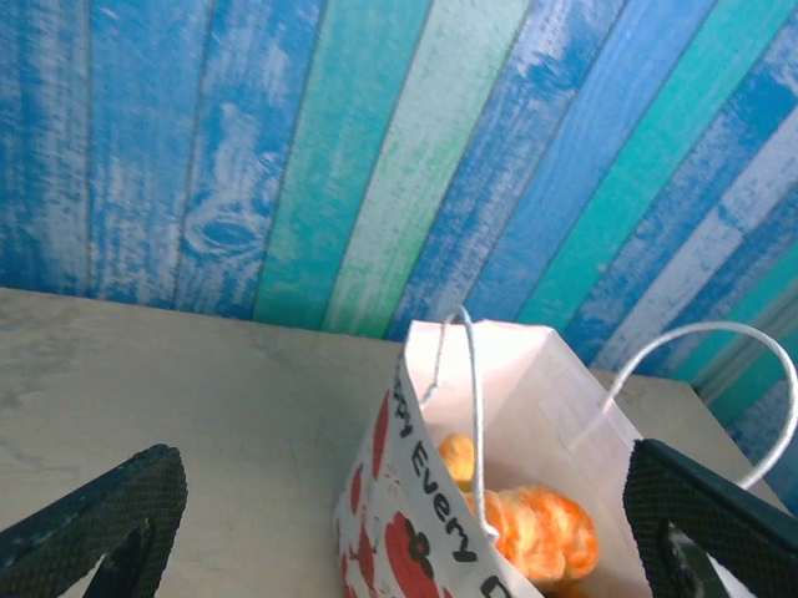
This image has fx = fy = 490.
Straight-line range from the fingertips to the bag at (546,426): 30.0 cm.
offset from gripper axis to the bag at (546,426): Right: 10.8 cm, down: 18.0 cm.
